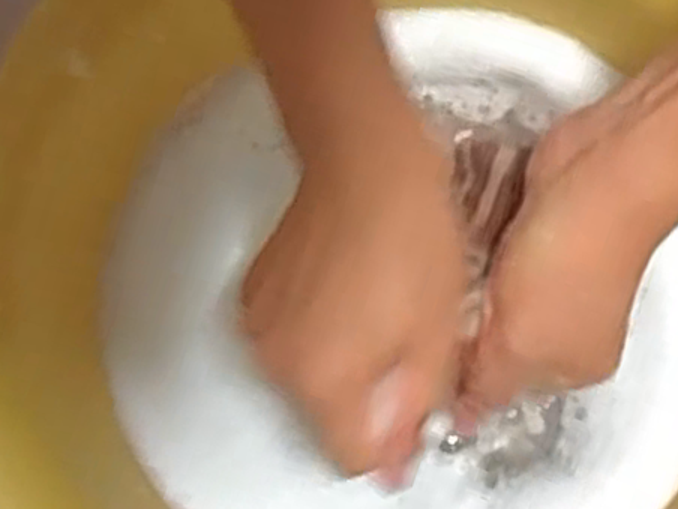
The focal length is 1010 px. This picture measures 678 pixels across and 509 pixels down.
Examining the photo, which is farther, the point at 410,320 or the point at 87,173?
the point at 87,173

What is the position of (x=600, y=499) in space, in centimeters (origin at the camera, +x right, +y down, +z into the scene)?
(11.8, 11.0, 44.5)

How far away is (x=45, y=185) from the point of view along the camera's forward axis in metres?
0.418

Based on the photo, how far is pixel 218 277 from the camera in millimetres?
490

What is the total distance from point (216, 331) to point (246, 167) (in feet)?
0.264

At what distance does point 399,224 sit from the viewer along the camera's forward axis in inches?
12.63

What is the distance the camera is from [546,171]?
327mm

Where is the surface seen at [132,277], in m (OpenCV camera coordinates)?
(-0.096, 0.011, 0.482)

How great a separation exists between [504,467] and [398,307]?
18.0cm

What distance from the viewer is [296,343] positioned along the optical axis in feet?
1.063

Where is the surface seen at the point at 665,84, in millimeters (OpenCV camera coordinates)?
(100, -52, 303)

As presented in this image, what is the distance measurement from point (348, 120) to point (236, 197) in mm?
186

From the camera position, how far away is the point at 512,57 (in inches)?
18.94

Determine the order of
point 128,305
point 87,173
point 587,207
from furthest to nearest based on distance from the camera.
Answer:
1. point 128,305
2. point 87,173
3. point 587,207

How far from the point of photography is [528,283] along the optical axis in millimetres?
316

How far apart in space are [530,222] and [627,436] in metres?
0.178

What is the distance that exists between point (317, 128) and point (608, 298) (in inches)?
4.27

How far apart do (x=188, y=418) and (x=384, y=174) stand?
0.198 meters

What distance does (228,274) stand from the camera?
0.492m

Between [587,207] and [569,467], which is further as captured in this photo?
[569,467]

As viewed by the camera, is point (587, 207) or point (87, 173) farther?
point (87, 173)

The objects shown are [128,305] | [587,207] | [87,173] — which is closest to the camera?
[587,207]

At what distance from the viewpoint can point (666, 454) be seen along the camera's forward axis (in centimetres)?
44.4
